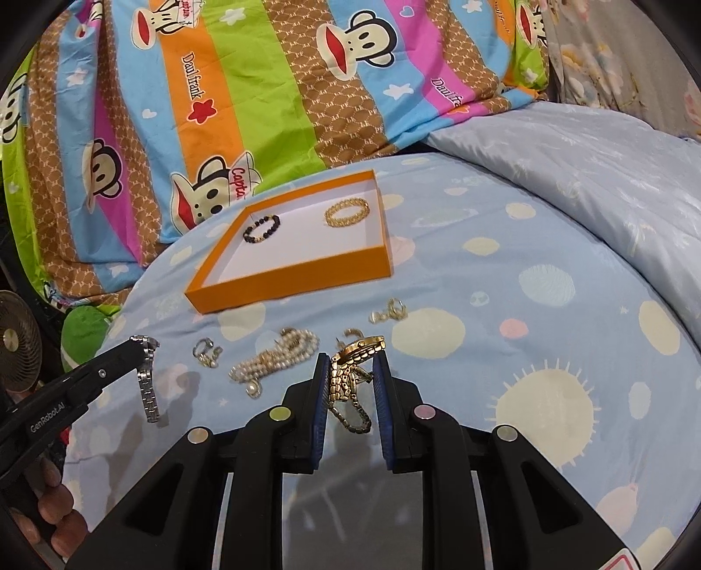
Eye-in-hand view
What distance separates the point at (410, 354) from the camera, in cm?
16.6
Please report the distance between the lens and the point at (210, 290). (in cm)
23.7
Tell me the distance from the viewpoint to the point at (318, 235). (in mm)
313
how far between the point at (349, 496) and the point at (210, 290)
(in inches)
8.4
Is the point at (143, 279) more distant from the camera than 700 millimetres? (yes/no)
No.
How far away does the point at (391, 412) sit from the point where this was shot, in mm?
77
